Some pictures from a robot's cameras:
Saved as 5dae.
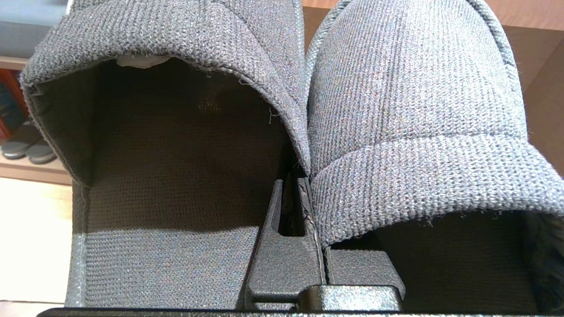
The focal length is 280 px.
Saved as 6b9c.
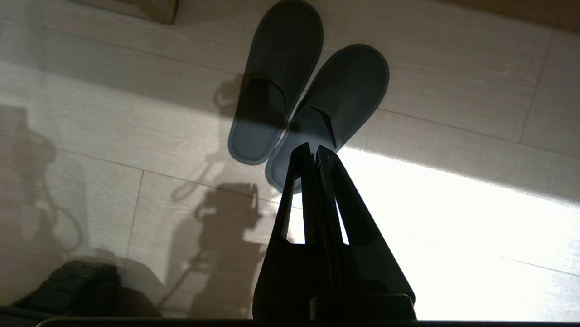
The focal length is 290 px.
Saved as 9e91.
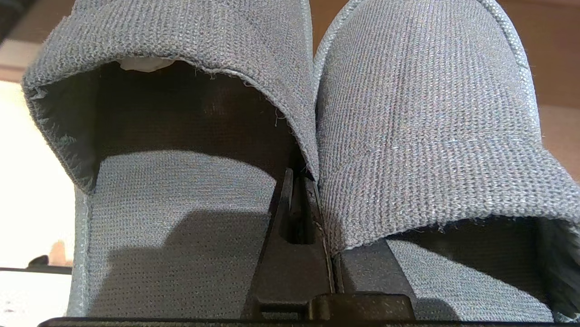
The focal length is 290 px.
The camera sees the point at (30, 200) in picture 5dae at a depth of thirty-five inches.
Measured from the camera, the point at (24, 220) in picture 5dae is thirty-two inches away.
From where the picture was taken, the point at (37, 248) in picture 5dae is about thirty inches away.
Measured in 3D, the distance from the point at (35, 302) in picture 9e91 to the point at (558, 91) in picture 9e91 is forty-seven inches.
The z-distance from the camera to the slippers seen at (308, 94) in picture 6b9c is eighteen inches.
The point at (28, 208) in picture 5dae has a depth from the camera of thirty-four inches.
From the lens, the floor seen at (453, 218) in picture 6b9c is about nineteen inches away.
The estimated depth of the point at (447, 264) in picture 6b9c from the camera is twenty inches.
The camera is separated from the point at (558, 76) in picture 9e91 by thirty-two inches.
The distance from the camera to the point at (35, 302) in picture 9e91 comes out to fourteen inches.
